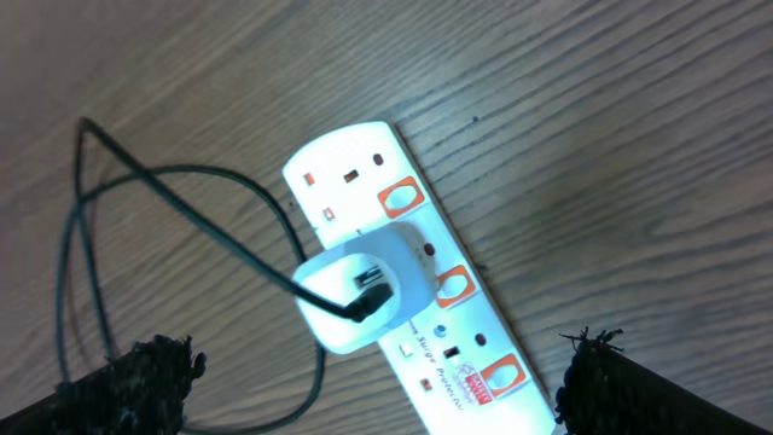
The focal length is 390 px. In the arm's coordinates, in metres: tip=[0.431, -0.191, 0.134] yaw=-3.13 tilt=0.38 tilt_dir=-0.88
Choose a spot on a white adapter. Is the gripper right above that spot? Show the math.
White adapter: at (375, 260)
Going straight down, the gripper lands at: (432, 261)
Error right in the image ≈ -0.024 m
Error up in the image ≈ 0.003 m
Image right, in the arm's axes = (cos(yaw), sin(yaw)) = (cos(-3.13), sin(-3.13)) = (-1.000, -0.012)
Image up, in the arm's axes = (-sin(yaw), cos(yaw)) = (0.012, -1.000)
Move = error right · image right + error up · image up = -0.024 · (-1.000, -0.012) + 0.003 · (0.012, -1.000) = (0.024, -0.003) m
Target = tip + move = (0.431, -0.191) + (0.024, -0.003) = (0.455, -0.194) m
Distance to move = √(0.024² + (-0.003)²) = 0.024 m
Lined up (within 0.02 m)? 0.024 ≥ 0.02, so no
